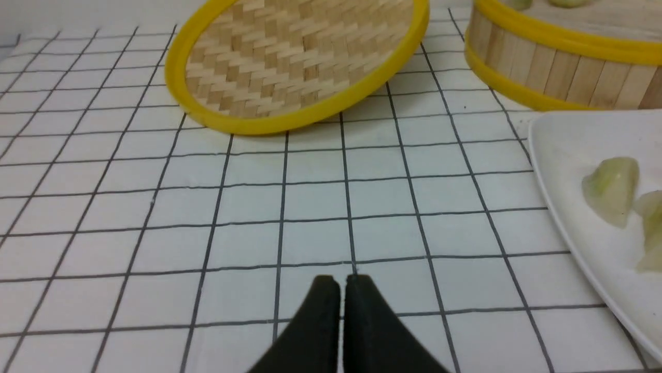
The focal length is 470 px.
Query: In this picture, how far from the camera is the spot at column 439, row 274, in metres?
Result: 0.284 metres.
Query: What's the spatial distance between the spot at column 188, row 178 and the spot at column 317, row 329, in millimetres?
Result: 286 millimetres.
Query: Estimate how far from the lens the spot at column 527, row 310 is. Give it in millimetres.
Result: 266 millimetres.
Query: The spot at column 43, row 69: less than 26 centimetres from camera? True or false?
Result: False.
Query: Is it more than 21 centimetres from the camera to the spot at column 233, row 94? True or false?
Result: True.
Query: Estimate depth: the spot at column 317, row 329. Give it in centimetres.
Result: 8.7 centimetres.
